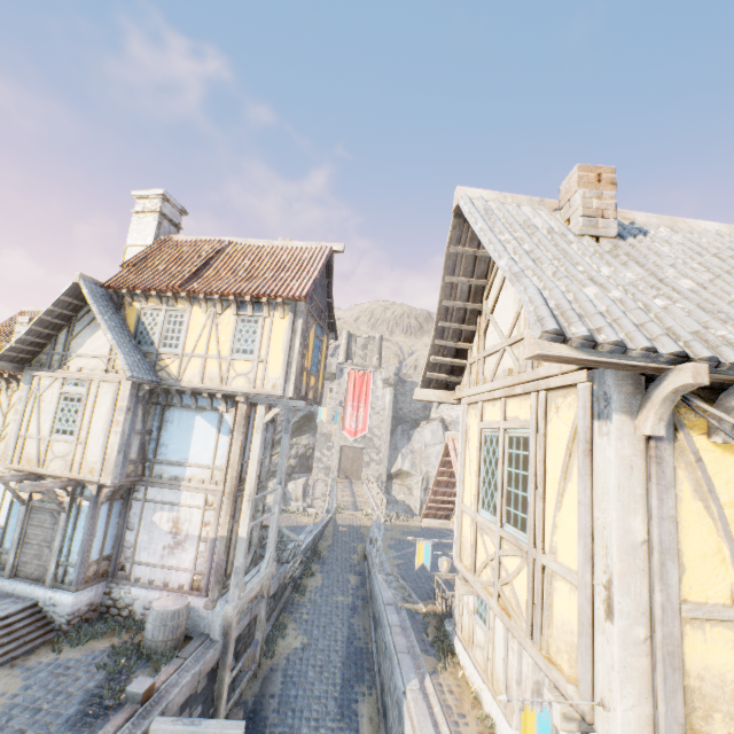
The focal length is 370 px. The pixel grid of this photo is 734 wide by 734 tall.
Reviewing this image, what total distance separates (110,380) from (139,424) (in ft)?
5.15

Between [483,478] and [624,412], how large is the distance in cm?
296

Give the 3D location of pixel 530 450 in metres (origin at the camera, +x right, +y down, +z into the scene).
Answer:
(1.97, 1.00, 4.42)

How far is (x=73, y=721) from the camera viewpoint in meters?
7.24

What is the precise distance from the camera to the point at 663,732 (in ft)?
9.13

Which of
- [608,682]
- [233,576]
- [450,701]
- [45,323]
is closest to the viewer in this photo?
[608,682]

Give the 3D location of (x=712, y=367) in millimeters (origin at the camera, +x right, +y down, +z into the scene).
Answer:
(2698, 4, 2863)

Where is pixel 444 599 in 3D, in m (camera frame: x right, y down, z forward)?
(2.71, 8.13, 12.85)

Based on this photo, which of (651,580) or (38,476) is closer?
(651,580)

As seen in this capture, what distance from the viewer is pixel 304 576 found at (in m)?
18.7

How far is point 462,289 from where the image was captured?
6414mm

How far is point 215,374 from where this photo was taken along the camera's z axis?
445 inches

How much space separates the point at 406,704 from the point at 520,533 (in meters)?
7.18

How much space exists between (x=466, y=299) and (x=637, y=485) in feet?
13.3

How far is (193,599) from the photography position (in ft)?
34.8

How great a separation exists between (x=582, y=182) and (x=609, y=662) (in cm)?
543

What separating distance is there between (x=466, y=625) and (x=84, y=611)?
35.4 ft

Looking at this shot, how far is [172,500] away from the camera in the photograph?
1132 centimetres

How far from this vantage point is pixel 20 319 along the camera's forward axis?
569 inches

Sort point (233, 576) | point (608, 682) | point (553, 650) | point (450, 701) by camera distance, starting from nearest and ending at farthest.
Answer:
1. point (608, 682)
2. point (553, 650)
3. point (450, 701)
4. point (233, 576)

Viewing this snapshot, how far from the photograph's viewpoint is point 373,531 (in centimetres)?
2106

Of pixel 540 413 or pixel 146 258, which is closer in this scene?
pixel 540 413

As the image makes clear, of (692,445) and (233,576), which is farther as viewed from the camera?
(233,576)
